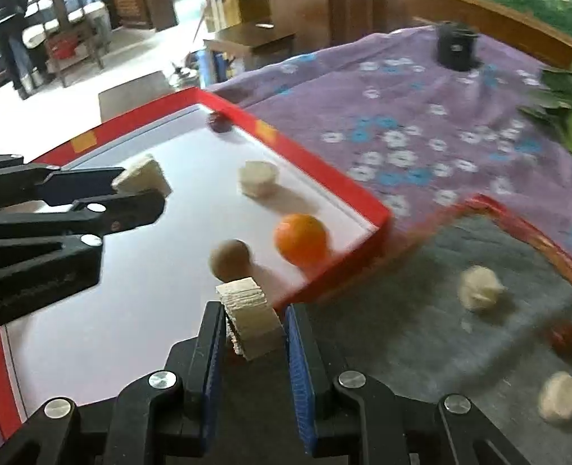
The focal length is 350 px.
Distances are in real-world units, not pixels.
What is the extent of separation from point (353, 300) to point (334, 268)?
27 mm

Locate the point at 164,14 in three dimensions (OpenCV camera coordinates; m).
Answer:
(-1.218, -2.297, 2.950)

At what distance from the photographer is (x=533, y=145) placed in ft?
0.99

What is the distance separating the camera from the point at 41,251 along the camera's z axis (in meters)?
0.10

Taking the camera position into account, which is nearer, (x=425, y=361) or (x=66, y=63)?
(x=425, y=361)

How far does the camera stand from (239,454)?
0.472 feet

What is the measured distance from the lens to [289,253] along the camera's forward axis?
20.3 cm

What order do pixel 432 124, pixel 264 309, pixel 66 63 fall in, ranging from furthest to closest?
pixel 66 63 → pixel 432 124 → pixel 264 309

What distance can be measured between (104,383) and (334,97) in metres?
0.35

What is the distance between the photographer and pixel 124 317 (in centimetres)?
19.1

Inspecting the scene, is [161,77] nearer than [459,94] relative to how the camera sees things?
No

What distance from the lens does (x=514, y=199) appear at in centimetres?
24.8

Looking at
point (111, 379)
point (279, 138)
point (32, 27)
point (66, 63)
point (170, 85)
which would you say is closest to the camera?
point (111, 379)

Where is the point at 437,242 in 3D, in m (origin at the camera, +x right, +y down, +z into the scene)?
(0.105, 0.007, 0.223)

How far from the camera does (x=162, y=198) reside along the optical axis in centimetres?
17.7

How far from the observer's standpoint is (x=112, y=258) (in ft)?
0.72

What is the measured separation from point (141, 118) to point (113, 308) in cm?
21.5

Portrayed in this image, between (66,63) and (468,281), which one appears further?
(66,63)

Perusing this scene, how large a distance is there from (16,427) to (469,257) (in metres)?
0.30

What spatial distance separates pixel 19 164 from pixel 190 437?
6.84 inches

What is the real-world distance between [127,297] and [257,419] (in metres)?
0.11

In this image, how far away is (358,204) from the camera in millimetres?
232

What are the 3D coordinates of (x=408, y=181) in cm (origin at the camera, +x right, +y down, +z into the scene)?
(10.3, -4.2, 27.4)
